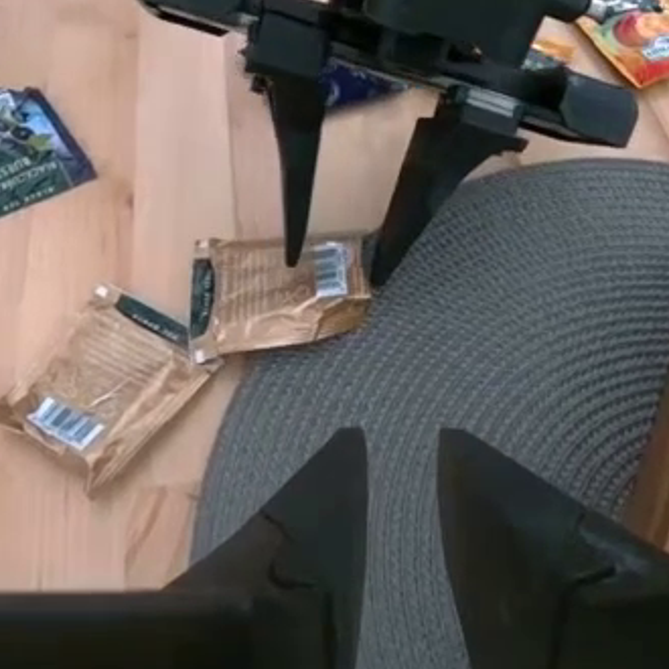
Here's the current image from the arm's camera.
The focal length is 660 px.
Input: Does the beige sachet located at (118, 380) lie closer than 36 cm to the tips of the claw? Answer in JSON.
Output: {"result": true}
